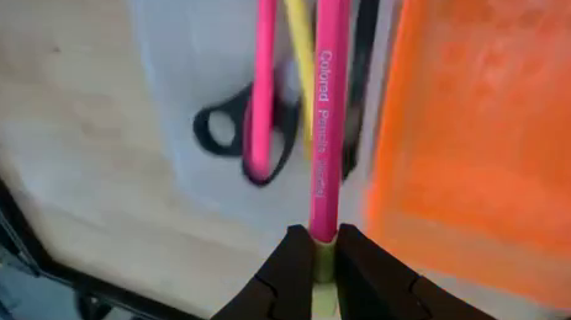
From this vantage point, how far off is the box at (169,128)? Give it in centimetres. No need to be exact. Estimated at 31 cm.
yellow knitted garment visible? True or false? False.
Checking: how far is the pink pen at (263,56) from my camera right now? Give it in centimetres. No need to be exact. 22 cm from the camera.
